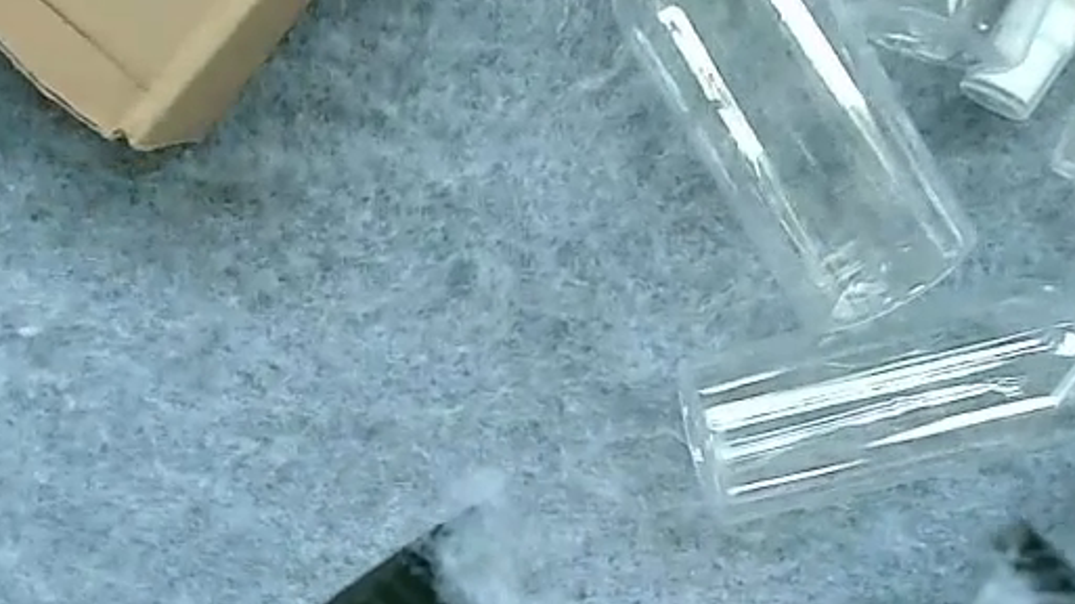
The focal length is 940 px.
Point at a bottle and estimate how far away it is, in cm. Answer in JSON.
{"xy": [780, 95], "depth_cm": 22.4}
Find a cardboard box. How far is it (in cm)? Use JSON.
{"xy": [139, 1], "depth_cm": 21.5}
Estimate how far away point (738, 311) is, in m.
0.237
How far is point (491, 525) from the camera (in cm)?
25.1
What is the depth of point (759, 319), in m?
0.238
